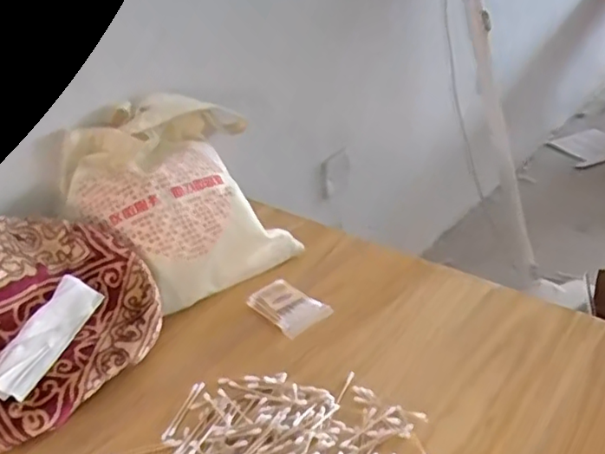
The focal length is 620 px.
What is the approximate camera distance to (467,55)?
4.219 feet

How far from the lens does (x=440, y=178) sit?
1.578m

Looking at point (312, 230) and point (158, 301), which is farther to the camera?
point (312, 230)

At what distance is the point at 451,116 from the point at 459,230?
14.67 inches

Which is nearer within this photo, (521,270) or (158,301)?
(158,301)

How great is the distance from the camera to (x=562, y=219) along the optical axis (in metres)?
1.788

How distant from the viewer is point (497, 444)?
1.868 feet

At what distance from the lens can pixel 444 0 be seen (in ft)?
3.963

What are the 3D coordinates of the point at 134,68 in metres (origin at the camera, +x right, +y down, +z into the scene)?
(-0.452, -0.426, 1.674)

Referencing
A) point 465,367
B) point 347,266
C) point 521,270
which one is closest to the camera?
point 465,367

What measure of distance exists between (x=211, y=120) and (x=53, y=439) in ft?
1.612

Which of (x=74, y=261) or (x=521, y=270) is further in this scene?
(x=521, y=270)

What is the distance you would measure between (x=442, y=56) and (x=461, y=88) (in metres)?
0.087

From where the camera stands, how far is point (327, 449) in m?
0.563

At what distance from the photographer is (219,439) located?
581 mm

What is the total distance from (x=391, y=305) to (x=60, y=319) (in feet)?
1.204

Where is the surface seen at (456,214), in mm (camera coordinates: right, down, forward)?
(407, -33, 1642)

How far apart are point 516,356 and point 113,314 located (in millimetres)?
436

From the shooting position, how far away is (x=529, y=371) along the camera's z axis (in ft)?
2.064

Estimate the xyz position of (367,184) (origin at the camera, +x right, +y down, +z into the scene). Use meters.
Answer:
(0.178, -0.116, 1.685)

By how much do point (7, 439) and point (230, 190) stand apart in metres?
0.384

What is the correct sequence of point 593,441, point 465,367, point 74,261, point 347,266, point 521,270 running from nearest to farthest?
point 593,441
point 465,367
point 74,261
point 347,266
point 521,270

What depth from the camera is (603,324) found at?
2.211 ft
